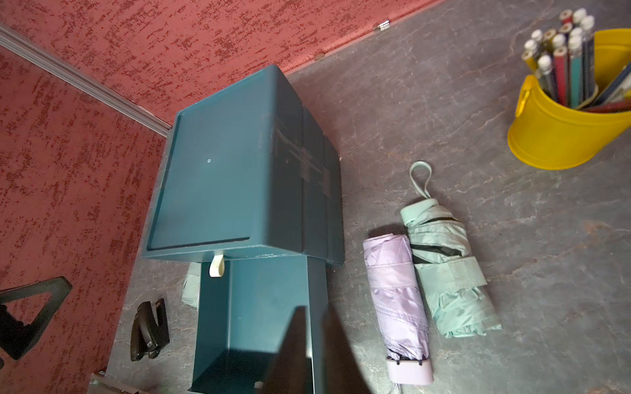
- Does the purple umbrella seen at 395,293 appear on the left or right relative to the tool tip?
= right
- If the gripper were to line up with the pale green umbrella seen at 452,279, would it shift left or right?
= right
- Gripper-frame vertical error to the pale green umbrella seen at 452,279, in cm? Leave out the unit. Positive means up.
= -12
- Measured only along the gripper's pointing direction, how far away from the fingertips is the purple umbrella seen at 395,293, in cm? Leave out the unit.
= 14
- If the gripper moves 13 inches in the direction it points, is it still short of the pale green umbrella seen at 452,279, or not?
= no
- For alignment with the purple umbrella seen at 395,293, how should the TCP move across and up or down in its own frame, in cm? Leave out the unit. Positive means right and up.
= [11, -15]
